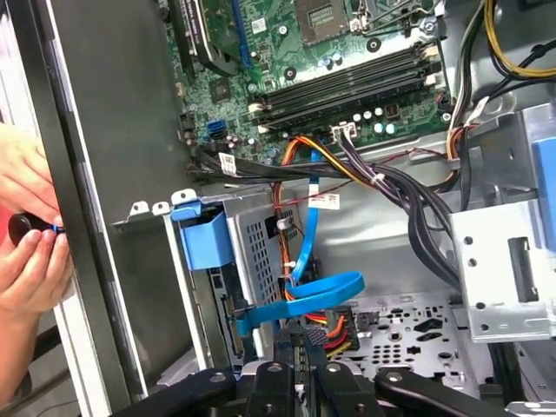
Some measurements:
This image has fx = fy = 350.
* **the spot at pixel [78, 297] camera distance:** 18 in
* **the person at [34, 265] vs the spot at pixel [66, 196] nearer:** The spot at pixel [66, 196]
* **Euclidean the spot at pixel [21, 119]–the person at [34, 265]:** 8 in
